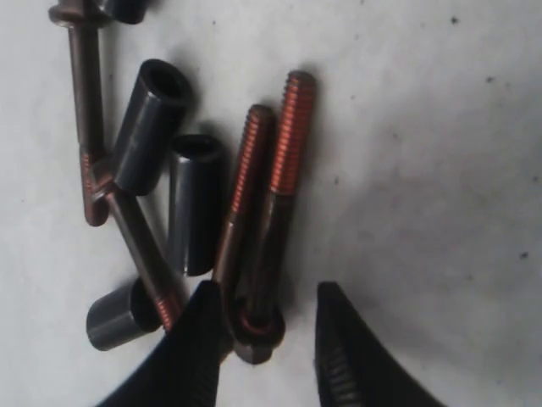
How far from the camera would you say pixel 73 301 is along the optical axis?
0.179 metres

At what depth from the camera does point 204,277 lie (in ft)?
0.446

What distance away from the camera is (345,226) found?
0.359 feet

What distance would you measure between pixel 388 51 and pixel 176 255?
7.7 centimetres

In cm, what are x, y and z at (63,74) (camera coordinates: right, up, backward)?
(-7.1, 3.7, -14.0)

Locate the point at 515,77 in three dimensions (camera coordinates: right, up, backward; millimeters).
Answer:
(47, 21, -83)

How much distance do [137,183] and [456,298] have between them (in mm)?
90

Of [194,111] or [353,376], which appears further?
[194,111]

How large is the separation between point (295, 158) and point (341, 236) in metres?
0.025

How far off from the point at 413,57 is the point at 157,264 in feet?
0.317

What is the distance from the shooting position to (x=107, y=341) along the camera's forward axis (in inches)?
5.81

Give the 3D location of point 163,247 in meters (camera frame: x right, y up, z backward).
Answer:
(-0.038, -0.021, -0.143)

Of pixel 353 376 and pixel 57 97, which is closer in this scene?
pixel 353 376

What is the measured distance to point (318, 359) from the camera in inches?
4.47

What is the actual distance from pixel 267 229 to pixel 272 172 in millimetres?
15

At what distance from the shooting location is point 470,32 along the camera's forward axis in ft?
0.275

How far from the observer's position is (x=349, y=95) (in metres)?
0.098

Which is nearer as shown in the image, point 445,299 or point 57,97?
point 445,299

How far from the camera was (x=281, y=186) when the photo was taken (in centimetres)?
10.3

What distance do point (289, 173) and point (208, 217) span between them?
0.089ft

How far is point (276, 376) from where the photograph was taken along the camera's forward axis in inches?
5.49
